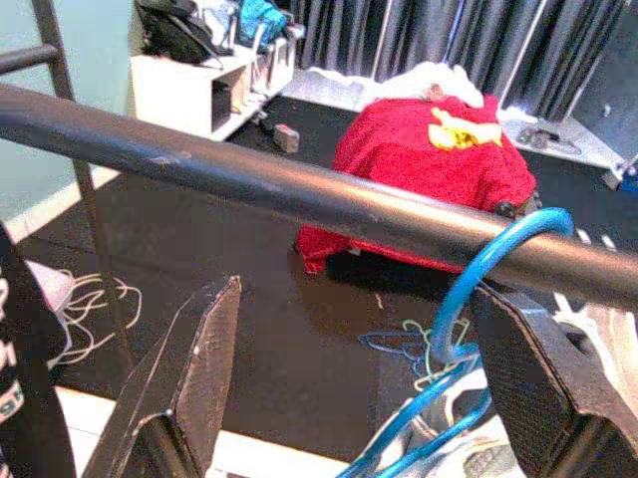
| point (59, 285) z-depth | 913 millimeters |
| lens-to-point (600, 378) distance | 71 millimeters |
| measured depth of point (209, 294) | 92 millimeters |
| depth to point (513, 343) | 84 millimeters |
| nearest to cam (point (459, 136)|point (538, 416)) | point (538, 416) |
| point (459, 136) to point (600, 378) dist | 1307 millimeters |
